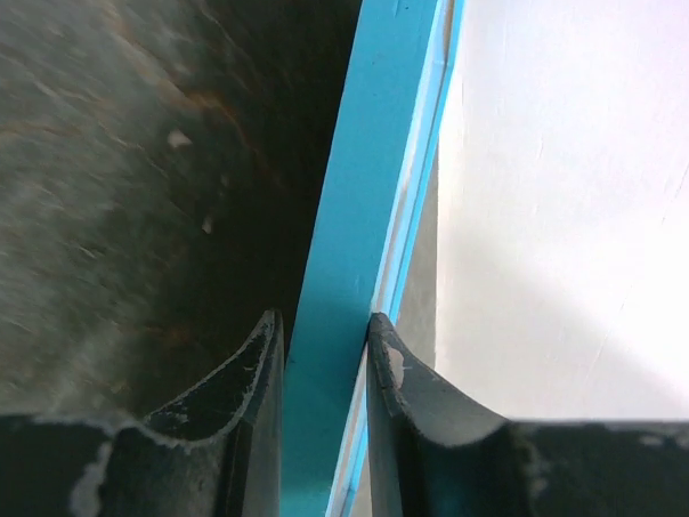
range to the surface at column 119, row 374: 217 millimeters
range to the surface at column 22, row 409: 178 millimeters
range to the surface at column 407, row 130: 132 millimeters
